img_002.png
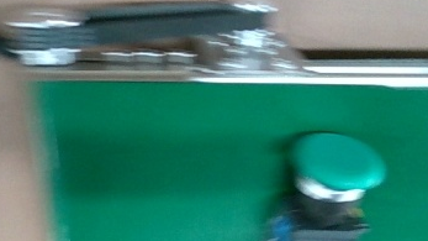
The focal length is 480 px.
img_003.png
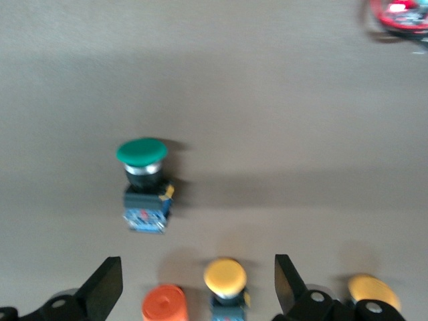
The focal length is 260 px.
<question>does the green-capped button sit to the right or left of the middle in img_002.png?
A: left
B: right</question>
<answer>B</answer>
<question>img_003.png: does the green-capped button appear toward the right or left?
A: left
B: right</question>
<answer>A</answer>
